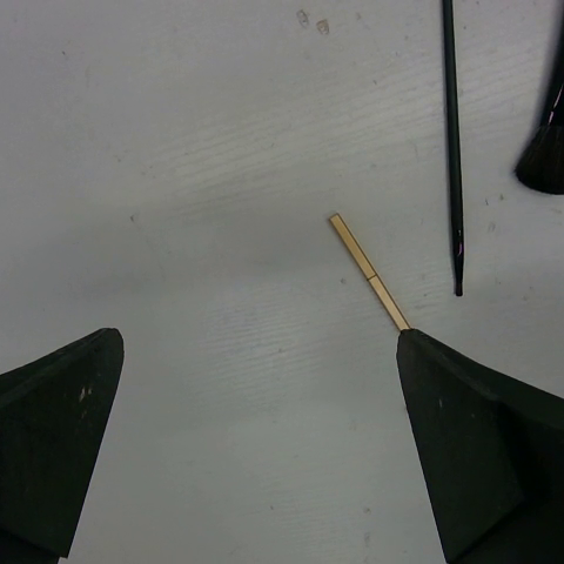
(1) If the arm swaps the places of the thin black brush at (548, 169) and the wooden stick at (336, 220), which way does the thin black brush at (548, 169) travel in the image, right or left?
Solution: left
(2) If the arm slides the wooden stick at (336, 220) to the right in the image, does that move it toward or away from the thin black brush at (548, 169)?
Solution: toward
